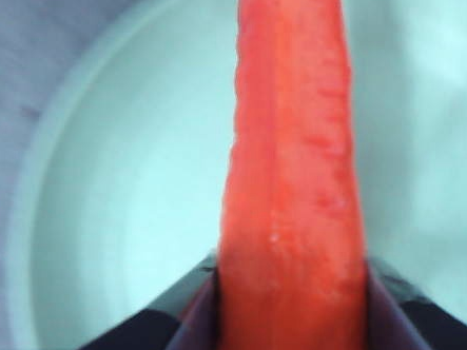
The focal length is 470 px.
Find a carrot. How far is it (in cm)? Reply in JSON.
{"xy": [291, 266], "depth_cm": 10.4}
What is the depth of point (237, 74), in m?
0.126
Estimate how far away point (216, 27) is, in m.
0.198
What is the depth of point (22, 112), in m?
0.205
